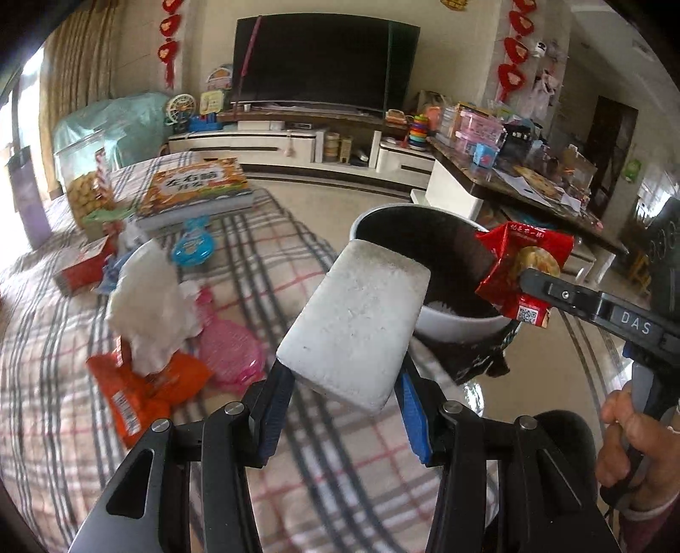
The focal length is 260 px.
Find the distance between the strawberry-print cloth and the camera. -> Not in view.
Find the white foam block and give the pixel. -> 355,323
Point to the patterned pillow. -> Patterned pillow not visible.
